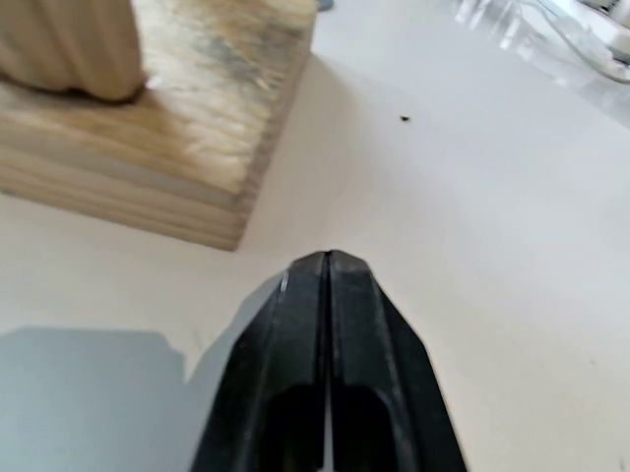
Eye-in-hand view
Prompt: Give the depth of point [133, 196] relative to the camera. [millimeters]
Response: The camera is 86 millimeters from point [133, 196].

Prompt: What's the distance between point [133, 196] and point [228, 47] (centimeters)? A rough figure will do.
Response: Just about 6 centimeters.

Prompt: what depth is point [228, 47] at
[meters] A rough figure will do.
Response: Depth: 0.10 meters.

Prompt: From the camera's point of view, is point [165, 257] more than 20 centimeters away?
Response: no

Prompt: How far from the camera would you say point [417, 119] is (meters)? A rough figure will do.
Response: Looks like 0.17 meters.

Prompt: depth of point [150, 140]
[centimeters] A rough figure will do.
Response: 8 centimeters or so.

